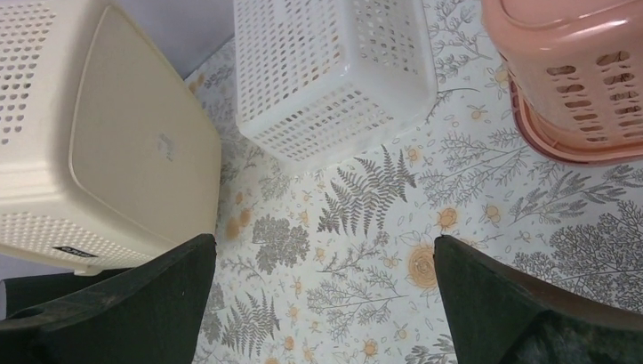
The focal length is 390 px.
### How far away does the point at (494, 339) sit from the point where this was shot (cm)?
9.3 cm

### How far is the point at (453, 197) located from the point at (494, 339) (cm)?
30.8 cm

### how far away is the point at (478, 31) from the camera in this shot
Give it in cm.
39.2 cm

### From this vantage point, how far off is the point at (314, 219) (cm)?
52.0 cm

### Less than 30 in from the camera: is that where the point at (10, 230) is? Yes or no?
yes

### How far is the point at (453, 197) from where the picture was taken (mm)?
387 mm

